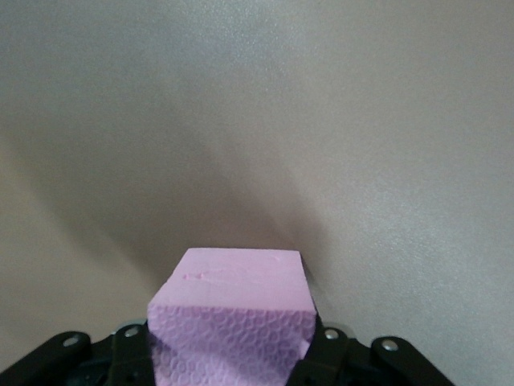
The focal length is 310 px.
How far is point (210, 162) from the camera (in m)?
0.164
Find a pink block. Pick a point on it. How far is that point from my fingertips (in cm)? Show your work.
Where the fingertips would meet: at (240, 314), depth ≈ 16.4 cm
Pink block: at (233, 315), depth ≈ 10.9 cm
Ahead = object depth - fingertip depth = 10.9 - 16.4 = -5.5 cm
Right of the fingertips ≈ 0.1 cm
Down from the fingertips ≈ -2.0 cm
Straight-line distance = sqrt(ahead^2 + right^2 + down^2) = sqrt((-5.5)^2 + 0.1^2 + (-2.0)^2) = 5.9 cm
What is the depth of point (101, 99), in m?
0.166
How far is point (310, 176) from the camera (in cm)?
15.9
